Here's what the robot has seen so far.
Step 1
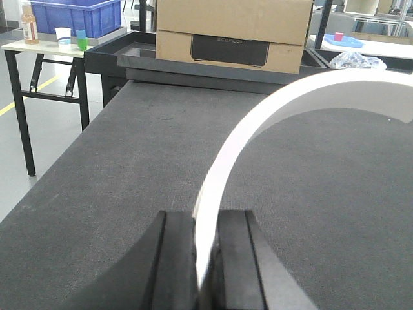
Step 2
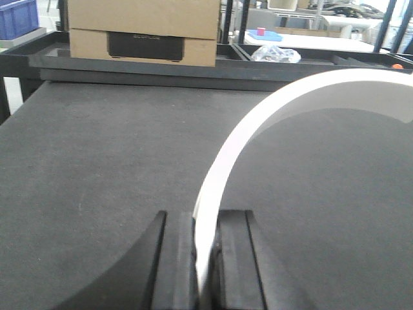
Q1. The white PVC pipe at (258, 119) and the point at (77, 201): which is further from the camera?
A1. The point at (77, 201).

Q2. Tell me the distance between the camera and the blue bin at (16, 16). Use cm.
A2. 155.2 cm.

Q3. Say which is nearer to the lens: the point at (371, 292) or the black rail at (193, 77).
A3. The point at (371, 292).

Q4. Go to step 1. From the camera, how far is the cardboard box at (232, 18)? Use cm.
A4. 97.4 cm.

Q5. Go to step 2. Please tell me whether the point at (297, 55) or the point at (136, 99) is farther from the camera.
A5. The point at (297, 55).

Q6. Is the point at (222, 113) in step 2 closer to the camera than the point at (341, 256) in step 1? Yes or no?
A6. No.

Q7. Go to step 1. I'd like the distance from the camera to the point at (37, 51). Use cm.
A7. 148.0 cm.

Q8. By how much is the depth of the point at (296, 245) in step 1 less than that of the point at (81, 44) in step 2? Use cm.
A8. 53.1 cm.

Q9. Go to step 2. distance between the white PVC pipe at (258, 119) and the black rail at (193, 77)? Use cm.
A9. 94.8 cm.

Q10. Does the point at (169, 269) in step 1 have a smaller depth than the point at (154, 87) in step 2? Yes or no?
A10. Yes.

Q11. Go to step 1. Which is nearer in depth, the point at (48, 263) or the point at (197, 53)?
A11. The point at (48, 263).

